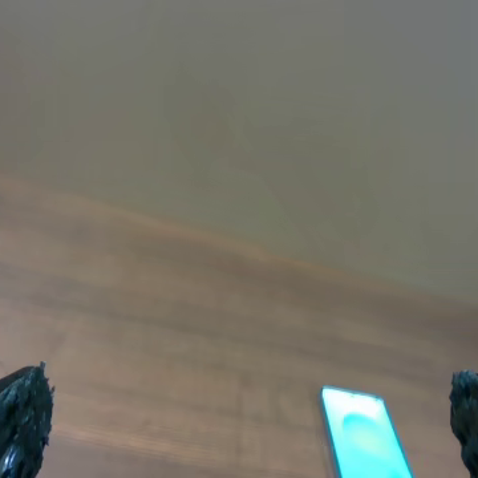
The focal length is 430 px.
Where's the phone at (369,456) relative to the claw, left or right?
Right
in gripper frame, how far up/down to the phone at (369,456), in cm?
Down 25.3 cm
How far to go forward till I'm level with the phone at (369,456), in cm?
17.6 cm
